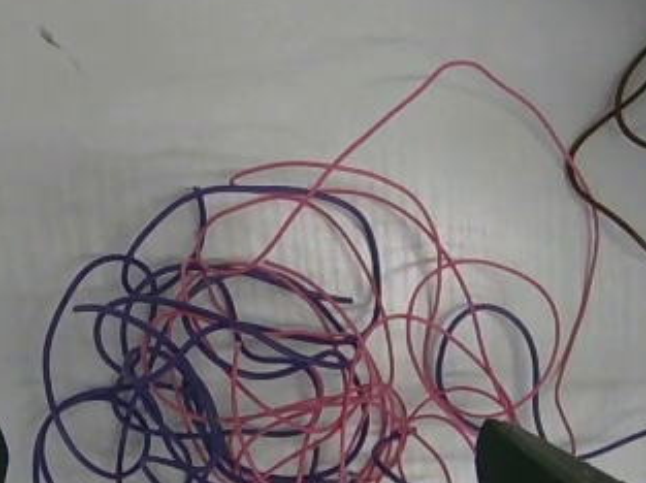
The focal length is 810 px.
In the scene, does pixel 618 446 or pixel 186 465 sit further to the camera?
pixel 618 446

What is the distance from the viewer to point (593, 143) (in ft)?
0.901

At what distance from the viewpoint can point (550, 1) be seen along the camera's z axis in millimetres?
273

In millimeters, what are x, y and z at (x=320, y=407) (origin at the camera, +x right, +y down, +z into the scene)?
(-2, 53, 254)

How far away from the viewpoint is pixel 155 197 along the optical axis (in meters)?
0.246

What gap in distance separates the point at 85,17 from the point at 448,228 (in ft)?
0.418

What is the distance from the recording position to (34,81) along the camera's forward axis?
24.0cm

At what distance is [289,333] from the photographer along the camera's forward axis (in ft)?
0.818

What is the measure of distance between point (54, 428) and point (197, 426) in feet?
0.144

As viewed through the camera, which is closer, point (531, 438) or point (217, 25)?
point (531, 438)

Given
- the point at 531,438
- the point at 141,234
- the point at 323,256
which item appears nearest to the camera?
the point at 531,438

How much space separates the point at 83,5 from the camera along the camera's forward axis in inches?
9.58

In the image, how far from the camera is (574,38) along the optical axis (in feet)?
0.899

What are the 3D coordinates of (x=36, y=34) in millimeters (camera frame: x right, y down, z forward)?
(-85, -61, 240)

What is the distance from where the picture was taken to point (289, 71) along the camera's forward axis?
0.255m

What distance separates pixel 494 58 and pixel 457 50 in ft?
0.040

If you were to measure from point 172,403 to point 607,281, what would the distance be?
0.482 ft

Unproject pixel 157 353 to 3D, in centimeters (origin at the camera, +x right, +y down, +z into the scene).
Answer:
(-5.2, 3.4, 24.3)

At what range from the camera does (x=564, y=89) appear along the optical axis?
0.896 feet

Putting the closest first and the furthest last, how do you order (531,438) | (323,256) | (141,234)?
(531,438) → (141,234) → (323,256)

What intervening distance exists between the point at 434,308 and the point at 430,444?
4.4 cm

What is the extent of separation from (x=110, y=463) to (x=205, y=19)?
138 mm

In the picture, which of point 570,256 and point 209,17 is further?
point 570,256
